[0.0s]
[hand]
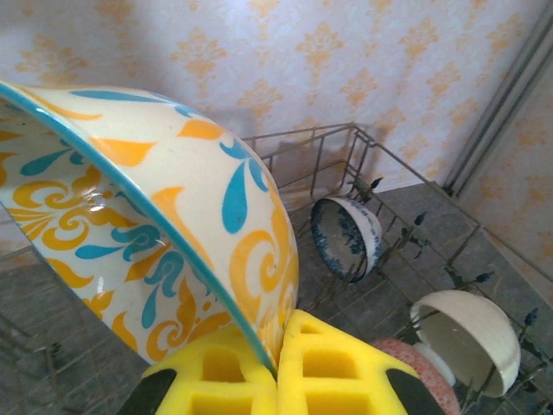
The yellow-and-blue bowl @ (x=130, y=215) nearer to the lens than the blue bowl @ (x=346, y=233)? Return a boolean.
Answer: true
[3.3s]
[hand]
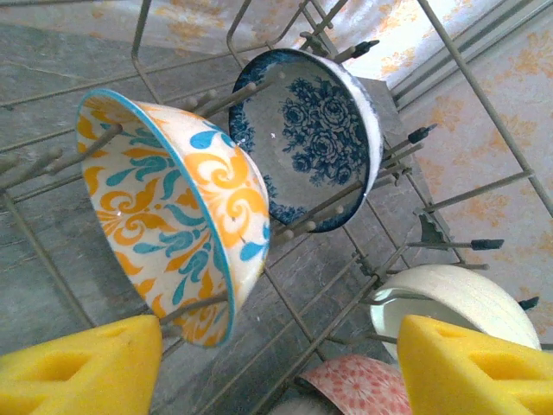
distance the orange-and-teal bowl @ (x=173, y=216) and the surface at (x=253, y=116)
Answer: 96 mm
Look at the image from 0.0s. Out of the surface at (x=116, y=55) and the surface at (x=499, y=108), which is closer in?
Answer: the surface at (x=116, y=55)
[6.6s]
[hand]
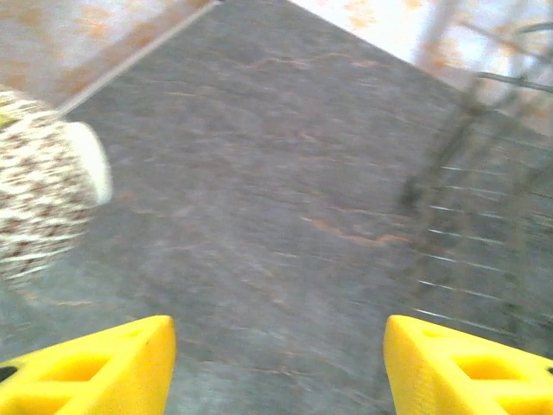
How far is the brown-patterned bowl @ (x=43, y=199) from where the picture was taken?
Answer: 159 mm
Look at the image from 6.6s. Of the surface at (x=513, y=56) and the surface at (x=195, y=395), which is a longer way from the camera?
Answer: the surface at (x=513, y=56)
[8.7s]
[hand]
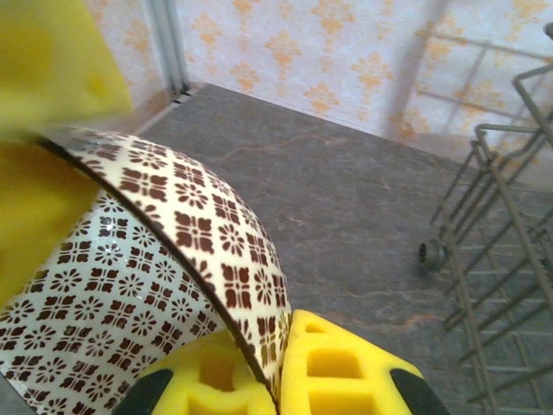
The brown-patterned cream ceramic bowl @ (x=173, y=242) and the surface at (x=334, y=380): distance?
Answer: 38 mm
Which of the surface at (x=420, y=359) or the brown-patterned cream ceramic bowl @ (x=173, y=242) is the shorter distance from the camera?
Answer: the brown-patterned cream ceramic bowl @ (x=173, y=242)
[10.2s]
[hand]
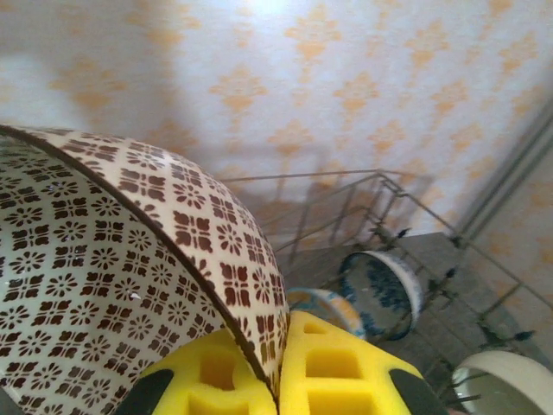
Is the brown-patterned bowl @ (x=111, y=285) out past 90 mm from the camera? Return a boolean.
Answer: true
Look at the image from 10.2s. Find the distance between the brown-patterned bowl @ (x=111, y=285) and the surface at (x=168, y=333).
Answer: 31 mm
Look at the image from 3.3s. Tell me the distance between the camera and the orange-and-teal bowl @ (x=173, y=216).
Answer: 204 mm
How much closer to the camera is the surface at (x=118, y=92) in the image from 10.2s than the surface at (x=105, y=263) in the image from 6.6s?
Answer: 59 mm
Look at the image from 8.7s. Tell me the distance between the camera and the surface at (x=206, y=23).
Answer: 553 mm
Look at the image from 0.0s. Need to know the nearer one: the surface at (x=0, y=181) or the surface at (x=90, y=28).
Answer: the surface at (x=0, y=181)
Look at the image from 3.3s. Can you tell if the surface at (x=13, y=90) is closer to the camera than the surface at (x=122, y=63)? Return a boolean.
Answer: true
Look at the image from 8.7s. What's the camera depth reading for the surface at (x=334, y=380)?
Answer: 60 mm
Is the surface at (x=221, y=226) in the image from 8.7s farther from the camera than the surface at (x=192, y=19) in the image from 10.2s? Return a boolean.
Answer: false
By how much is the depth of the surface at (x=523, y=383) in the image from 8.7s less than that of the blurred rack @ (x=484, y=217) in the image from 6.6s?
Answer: 110 mm
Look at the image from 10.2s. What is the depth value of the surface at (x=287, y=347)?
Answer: 72 mm
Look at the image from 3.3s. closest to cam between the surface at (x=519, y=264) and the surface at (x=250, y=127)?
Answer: the surface at (x=250, y=127)
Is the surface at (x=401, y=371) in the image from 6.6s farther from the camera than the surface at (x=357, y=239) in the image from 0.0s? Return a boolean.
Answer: false
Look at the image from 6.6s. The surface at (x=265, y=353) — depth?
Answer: 343 mm
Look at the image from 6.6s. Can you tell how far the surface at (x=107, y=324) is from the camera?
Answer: 353 mm
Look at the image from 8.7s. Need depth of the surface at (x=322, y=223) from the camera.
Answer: 419 mm
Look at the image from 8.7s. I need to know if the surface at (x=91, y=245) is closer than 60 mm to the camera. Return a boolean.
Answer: false
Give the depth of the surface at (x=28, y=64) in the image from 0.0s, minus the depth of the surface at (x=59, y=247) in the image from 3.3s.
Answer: 106 mm
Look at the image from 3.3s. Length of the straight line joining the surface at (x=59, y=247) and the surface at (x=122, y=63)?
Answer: 160 mm
